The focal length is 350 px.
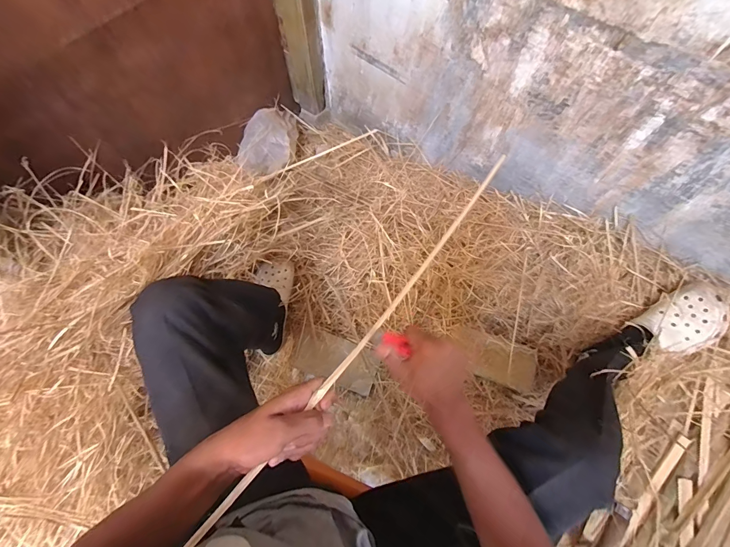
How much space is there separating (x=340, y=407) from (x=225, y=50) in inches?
37.58

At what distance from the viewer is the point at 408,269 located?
0.887 meters

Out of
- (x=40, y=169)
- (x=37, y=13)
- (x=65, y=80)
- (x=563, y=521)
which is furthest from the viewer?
(x=40, y=169)

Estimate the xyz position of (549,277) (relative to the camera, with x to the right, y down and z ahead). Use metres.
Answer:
(0.430, 0.010, 0.814)

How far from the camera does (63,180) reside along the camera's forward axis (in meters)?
0.718

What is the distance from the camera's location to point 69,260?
656 millimetres

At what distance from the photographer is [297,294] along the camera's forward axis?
0.918 m

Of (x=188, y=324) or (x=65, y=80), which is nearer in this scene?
(x=188, y=324)

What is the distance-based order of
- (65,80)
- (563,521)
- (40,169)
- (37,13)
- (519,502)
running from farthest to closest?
(40,169)
(65,80)
(37,13)
(563,521)
(519,502)

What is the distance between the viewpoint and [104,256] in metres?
0.666

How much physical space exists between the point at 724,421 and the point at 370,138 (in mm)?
1086

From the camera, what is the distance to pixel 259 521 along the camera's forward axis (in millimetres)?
442

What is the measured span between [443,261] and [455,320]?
0.154 metres

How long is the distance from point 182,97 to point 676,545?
1419mm

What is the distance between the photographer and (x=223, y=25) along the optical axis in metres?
0.849

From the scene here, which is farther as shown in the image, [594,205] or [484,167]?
[484,167]

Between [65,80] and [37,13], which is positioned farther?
[65,80]

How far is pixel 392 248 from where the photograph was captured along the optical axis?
35.06 inches

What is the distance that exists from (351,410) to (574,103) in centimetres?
81.4

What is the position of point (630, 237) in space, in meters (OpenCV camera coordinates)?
(0.573, -0.077, 0.752)

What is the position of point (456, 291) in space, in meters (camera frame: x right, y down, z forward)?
(0.236, 0.047, 0.899)

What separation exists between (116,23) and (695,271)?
1.275m

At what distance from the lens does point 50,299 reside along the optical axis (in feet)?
2.053
